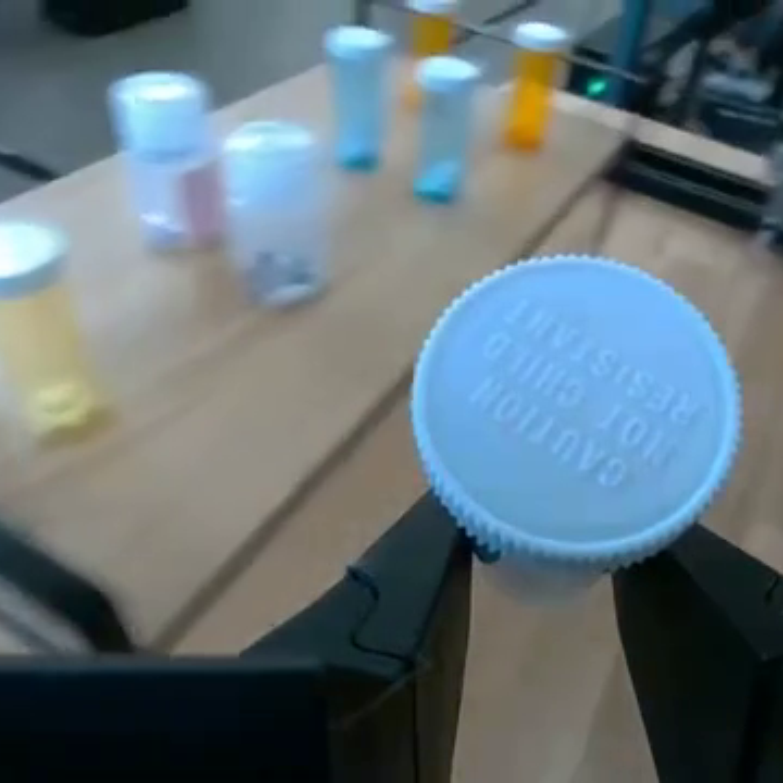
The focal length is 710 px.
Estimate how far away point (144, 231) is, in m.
0.29
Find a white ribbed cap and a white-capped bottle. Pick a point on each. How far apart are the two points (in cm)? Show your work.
White ribbed cap: at (538, 35), depth ≈ 36.9 cm
White-capped bottle: at (162, 122), depth ≈ 25.5 cm
Gap across the image ≈ 17.1 cm
Depth gap = 36.9 - 25.5 = 11.4 cm
Straight-line distance = √(gap across the image² + depth gap²) = √(17.1² + 11.4²) = 20.6 cm
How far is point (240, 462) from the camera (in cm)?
21.7
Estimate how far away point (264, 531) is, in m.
0.20
